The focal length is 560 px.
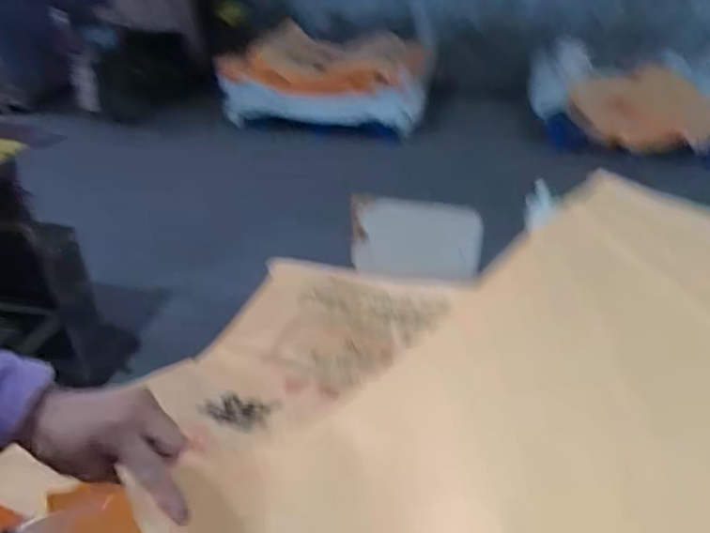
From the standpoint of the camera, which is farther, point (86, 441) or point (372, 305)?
point (372, 305)

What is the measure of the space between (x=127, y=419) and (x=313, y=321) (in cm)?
94.3

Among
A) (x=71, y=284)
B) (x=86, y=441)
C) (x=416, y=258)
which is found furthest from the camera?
(x=71, y=284)

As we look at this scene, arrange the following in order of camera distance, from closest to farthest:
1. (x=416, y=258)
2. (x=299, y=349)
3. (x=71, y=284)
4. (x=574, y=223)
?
(x=574, y=223), (x=299, y=349), (x=416, y=258), (x=71, y=284)

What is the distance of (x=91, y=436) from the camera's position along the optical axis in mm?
401

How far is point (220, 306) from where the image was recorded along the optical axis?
2.436m

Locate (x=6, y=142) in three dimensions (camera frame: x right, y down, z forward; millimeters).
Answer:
(-855, -305, 1377)

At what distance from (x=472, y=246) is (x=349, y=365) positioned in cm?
45.9

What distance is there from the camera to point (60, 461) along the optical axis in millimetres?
408

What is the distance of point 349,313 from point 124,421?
960 mm

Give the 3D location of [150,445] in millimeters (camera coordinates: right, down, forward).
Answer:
(-148, 130, 407)

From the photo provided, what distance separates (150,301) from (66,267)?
337 millimetres

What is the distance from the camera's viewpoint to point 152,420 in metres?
0.416

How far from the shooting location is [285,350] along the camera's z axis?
126.8cm

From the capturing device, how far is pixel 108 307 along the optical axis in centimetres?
216.9

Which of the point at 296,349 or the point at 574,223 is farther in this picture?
the point at 296,349

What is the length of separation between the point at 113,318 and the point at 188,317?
304 millimetres

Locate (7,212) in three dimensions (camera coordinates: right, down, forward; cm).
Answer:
(-87.6, -13.6, 141.4)

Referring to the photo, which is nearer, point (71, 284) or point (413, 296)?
point (413, 296)

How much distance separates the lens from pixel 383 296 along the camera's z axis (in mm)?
1361

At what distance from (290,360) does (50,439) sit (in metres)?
0.785

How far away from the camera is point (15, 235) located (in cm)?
145.4

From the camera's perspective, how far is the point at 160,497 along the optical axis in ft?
1.299
